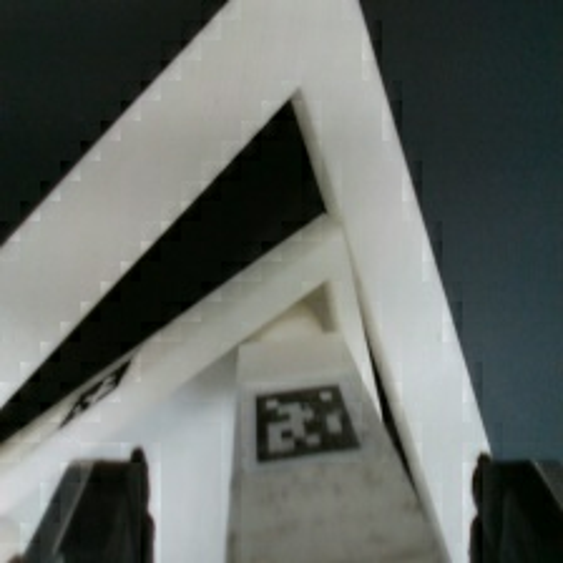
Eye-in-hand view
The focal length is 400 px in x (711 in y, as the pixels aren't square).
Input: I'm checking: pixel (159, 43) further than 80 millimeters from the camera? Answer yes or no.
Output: yes
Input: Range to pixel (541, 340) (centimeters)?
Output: ~15.4 centimeters
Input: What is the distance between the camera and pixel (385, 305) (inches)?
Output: ~4.6 inches
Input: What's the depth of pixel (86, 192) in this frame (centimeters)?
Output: ~10.4 centimeters
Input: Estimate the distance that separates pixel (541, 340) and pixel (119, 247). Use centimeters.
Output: ~15.2 centimeters
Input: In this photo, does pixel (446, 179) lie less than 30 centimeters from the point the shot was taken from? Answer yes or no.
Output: yes
